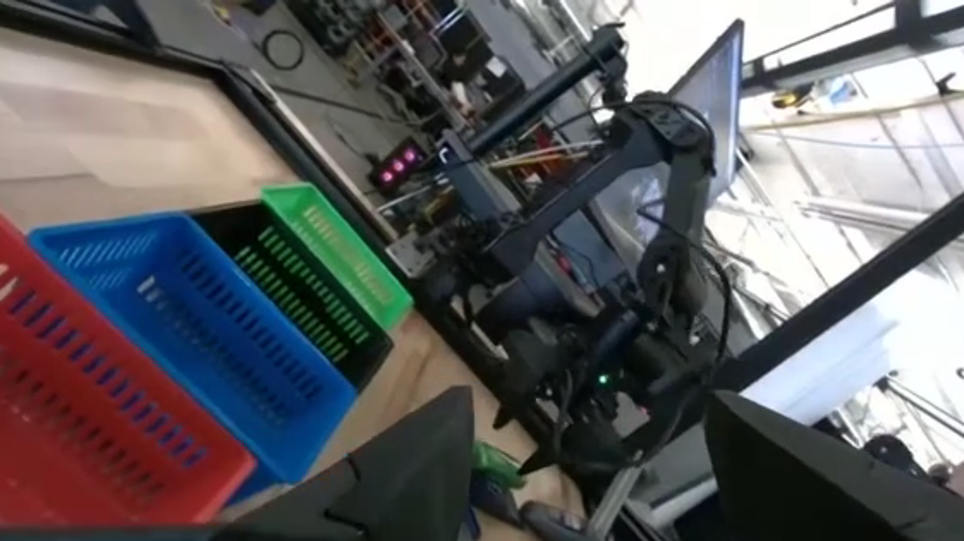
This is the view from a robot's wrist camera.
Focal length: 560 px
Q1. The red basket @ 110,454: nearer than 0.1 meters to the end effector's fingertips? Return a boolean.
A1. False

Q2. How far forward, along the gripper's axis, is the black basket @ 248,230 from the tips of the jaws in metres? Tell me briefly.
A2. Looks like 0.356 meters.

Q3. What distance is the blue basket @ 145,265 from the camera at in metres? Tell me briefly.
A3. Close to 0.341 meters.

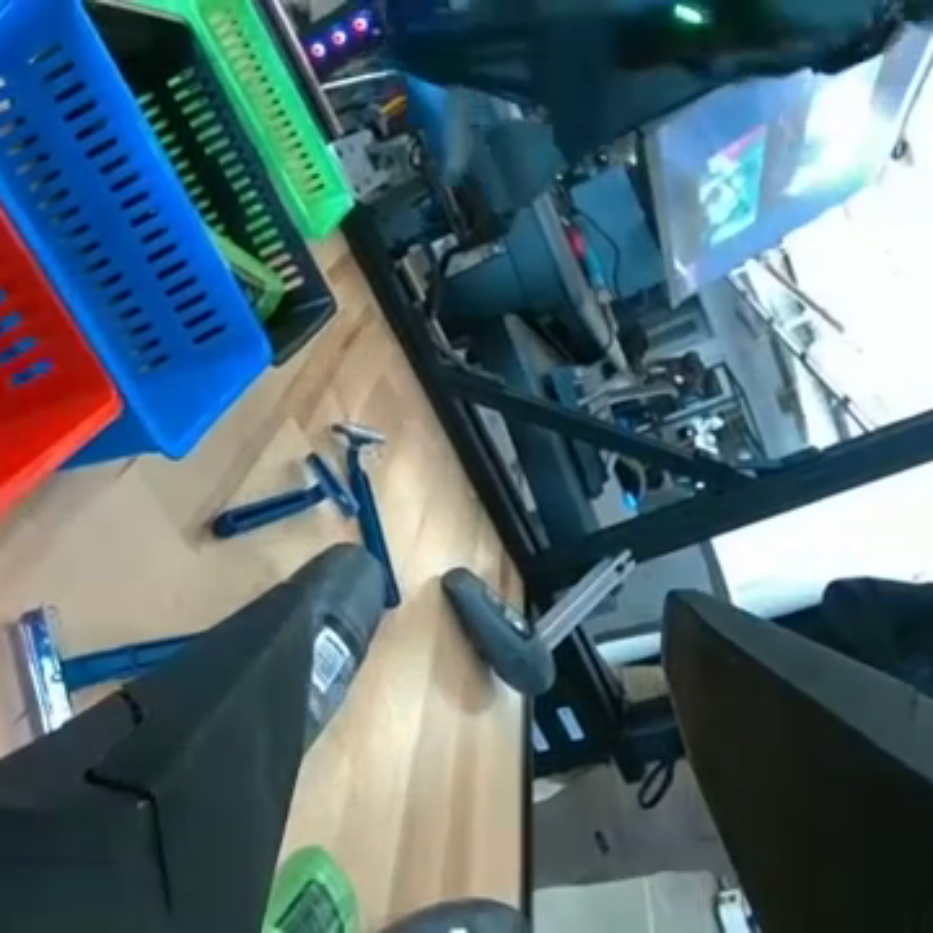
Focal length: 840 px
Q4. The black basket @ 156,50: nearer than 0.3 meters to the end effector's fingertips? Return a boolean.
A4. False

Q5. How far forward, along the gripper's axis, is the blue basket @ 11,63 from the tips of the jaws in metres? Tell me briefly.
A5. Looks like 0.265 meters.

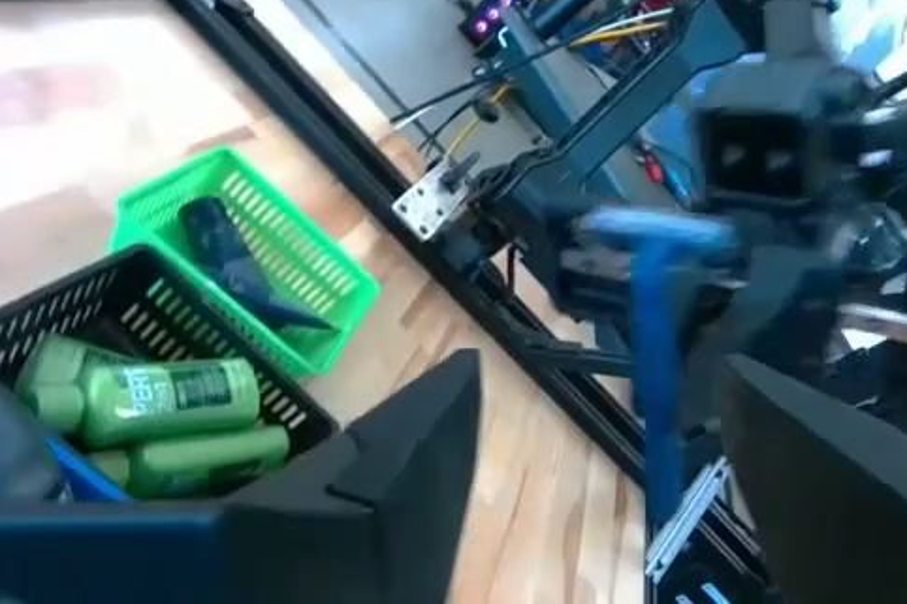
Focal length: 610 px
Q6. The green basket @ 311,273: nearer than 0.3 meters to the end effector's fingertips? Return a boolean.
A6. False

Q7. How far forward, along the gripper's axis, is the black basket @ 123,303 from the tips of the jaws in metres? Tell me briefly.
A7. Looks like 0.219 meters.

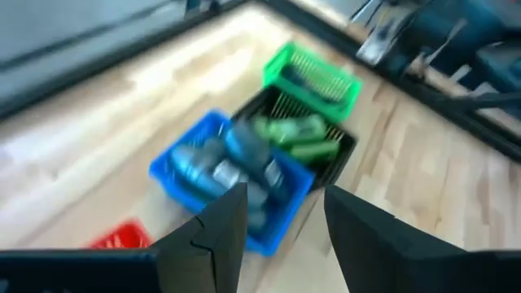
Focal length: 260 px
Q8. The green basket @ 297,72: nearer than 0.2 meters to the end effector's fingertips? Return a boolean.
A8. False

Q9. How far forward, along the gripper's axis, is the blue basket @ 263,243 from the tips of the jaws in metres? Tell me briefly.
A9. Looks like 0.127 meters.

